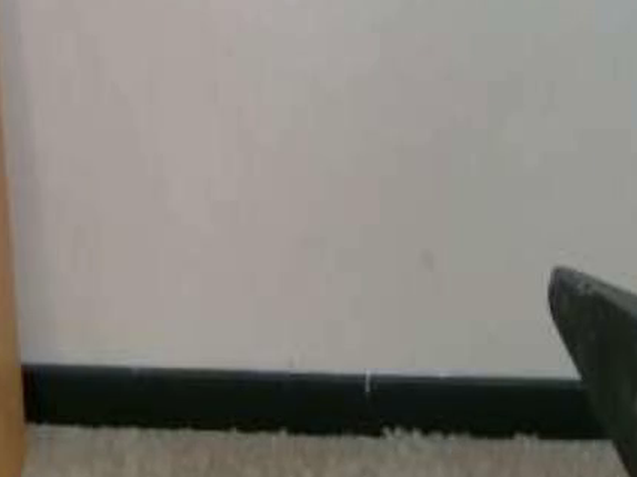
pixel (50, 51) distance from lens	61.2 cm
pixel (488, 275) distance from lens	74.0 cm
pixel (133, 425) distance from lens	74.0 cm
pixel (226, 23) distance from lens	62.6 cm
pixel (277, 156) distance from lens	67.2 cm
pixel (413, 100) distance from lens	67.1 cm
